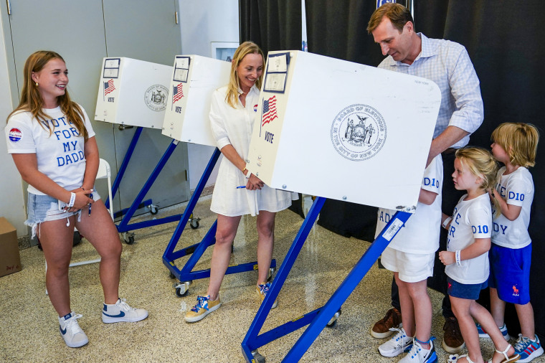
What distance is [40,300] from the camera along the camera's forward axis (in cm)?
277

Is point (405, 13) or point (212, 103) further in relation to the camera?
point (212, 103)

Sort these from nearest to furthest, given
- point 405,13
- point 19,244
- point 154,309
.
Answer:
1. point 405,13
2. point 154,309
3. point 19,244

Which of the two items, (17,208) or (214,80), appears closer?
(214,80)

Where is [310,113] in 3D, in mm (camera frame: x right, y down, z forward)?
(125, -220, 1482)

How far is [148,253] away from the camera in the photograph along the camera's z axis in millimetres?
3422

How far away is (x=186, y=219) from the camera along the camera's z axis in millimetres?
3086

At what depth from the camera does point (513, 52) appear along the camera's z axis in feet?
6.93

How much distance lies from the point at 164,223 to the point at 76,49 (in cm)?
156

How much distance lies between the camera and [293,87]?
1.46 metres

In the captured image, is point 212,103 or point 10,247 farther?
point 10,247

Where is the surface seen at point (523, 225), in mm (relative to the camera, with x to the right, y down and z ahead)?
(1108, 194, 2012)

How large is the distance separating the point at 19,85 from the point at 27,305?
5.28ft

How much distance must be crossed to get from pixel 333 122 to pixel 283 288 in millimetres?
1627

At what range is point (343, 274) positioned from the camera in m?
3.04

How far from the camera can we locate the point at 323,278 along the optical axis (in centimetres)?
298

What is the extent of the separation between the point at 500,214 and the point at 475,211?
208 millimetres

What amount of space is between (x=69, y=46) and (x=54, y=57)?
155 cm

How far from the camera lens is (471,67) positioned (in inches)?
72.6

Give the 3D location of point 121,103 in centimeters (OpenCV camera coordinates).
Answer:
(-114, -59, 345)

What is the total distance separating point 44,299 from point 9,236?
0.58 meters

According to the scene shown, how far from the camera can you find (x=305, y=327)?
8.02 ft

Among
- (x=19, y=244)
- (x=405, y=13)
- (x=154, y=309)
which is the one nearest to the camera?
(x=405, y=13)
